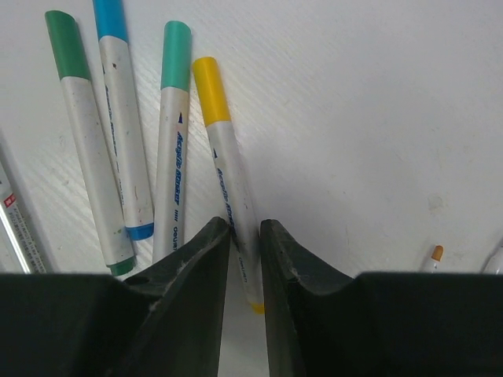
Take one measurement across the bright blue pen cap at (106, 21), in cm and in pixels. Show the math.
True span ≈ 1.3 cm
Edge pixels: (96, 23), (124, 19)
Span in the image = sqrt((124 - 96)^2 + (23 - 19)^2) = 28 px
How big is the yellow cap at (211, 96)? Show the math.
True span ≈ 3.0 cm
Edge pixels: (203, 57), (217, 121)
Span in the image = sqrt((217 - 203)^2 + (121 - 57)^2) = 66 px
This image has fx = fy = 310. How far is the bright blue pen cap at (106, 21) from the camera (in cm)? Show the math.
Distance from the camera = focal length * true span / span in the image = 310 * 1.3 / 28 = 14.4 cm
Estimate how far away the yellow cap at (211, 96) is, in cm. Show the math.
Distance from the camera = focal length * true span / span in the image = 310 * 3.0 / 66 = 14.1 cm
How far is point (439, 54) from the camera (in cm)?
15.4
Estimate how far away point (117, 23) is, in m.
0.138
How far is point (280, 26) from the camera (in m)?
0.150
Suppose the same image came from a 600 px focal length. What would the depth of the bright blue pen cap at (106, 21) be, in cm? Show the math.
Distance from the camera = focal length * true span / span in the image = 600 * 1.3 / 28 = 27.9 cm
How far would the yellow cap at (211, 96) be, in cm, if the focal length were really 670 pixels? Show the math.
Distance from the camera = focal length * true span / span in the image = 670 * 3.0 / 66 = 30.5 cm
